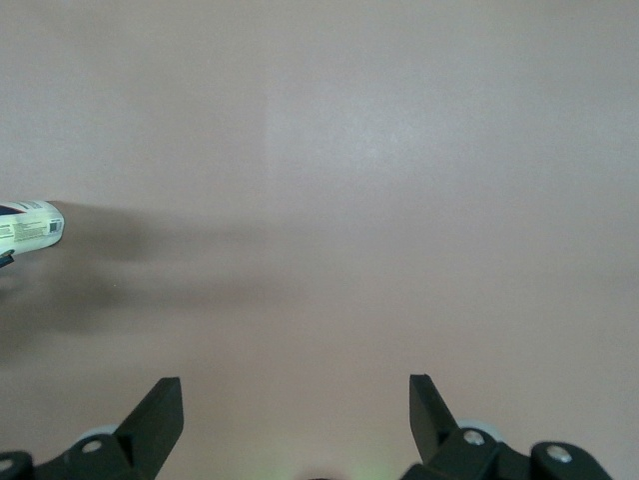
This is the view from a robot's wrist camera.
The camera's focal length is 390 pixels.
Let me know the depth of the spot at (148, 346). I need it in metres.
0.639 m, roughly.
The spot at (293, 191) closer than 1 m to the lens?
Yes.
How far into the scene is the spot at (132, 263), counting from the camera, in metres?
That's 0.614 m.
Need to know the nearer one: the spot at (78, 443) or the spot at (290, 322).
I'd say the spot at (78, 443).
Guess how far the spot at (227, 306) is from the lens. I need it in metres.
Approximately 0.634 m.
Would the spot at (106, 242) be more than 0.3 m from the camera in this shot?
Yes.
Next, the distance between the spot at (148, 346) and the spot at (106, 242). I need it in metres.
About 0.183 m.
